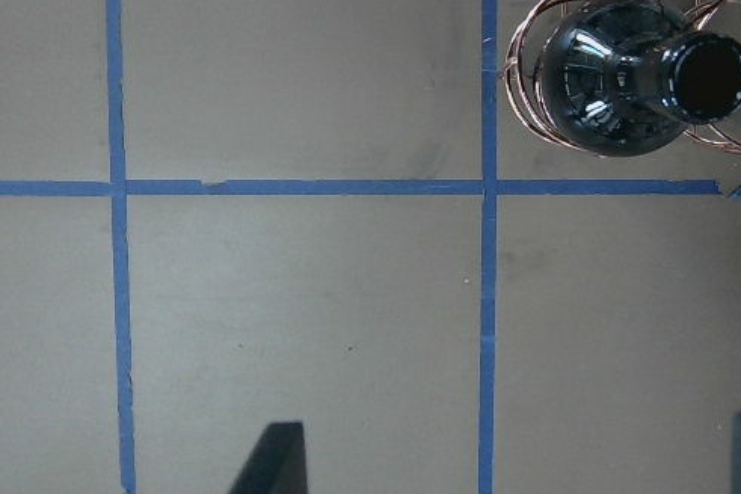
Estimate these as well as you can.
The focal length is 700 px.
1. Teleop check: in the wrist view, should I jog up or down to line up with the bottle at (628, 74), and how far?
8.6 cm up
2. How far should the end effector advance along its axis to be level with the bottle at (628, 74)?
About 11.0 cm
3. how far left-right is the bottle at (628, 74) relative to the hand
5.0 cm right
